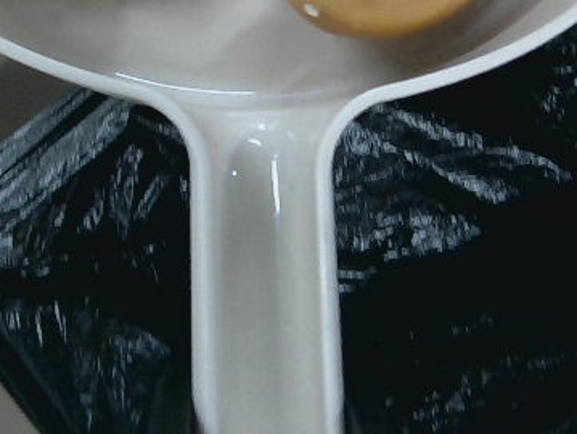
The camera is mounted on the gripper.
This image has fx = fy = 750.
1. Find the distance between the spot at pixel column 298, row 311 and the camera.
153 millimeters.
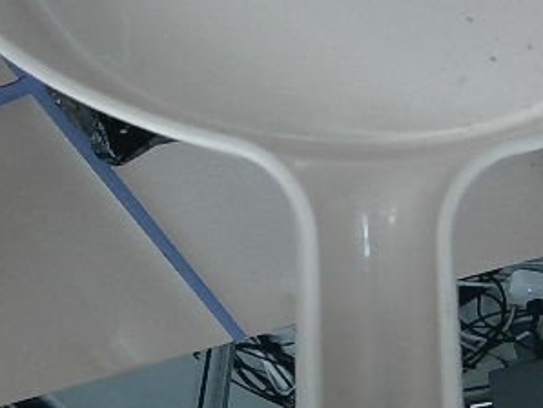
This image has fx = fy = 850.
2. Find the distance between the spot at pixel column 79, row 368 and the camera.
701 millimeters.
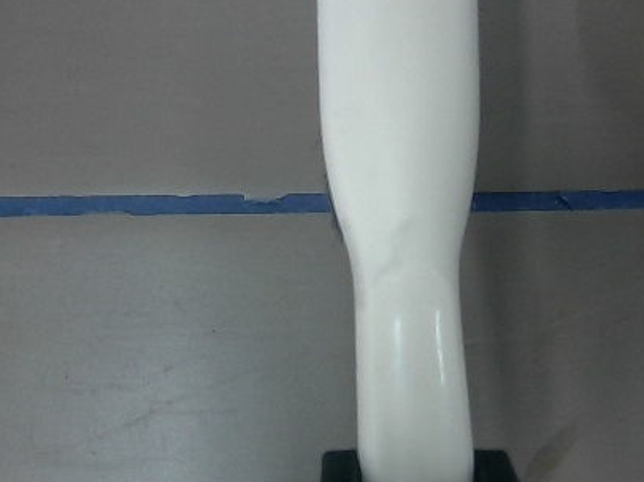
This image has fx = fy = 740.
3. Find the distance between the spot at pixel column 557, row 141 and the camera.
381 millimeters.
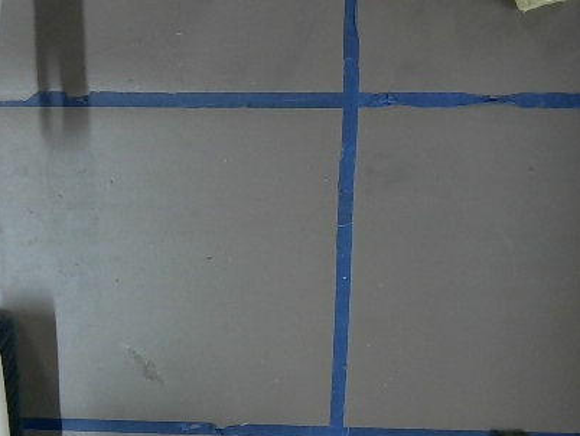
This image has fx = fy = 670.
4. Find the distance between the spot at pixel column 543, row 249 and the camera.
473 millimeters.
